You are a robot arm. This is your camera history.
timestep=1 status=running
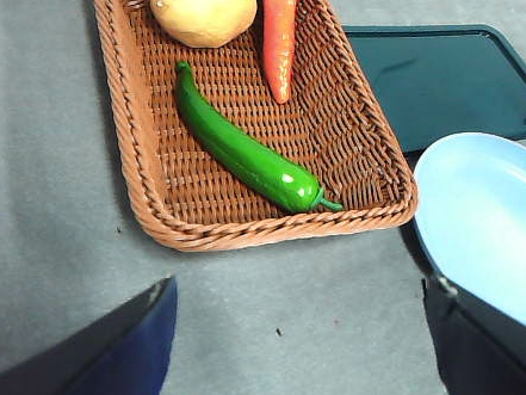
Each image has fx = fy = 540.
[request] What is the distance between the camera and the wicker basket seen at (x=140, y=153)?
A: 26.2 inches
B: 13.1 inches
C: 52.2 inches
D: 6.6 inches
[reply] B: 13.1 inches
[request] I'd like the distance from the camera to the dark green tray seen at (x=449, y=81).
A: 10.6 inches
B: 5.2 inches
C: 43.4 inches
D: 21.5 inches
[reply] D: 21.5 inches
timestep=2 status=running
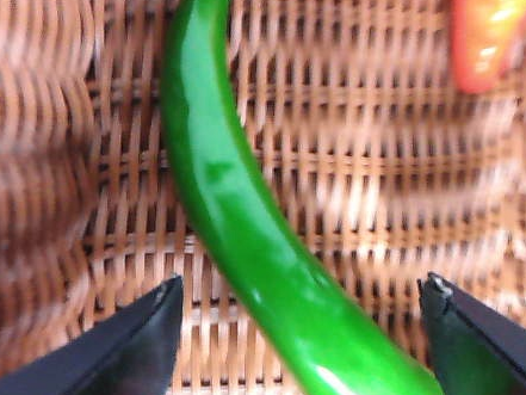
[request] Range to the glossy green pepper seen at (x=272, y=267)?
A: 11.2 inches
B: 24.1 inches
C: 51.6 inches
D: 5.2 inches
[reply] D: 5.2 inches
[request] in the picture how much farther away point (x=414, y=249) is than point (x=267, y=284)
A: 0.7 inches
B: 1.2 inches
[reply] B: 1.2 inches
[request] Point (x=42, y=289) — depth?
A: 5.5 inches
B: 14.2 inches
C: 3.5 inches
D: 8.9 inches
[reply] A: 5.5 inches
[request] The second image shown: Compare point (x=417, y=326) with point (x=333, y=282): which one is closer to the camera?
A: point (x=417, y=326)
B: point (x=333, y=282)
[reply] B: point (x=333, y=282)
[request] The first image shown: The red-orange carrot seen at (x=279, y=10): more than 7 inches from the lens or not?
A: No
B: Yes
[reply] B: Yes
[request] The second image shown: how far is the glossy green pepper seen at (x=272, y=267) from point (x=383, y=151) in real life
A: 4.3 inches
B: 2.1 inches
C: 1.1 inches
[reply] B: 2.1 inches
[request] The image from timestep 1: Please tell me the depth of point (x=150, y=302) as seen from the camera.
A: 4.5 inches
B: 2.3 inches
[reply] A: 4.5 inches
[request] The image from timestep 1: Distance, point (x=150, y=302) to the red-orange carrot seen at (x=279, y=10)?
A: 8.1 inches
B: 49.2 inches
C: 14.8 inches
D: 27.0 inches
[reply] C: 14.8 inches
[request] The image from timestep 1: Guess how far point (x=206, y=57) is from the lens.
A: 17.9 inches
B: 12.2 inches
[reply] A: 17.9 inches
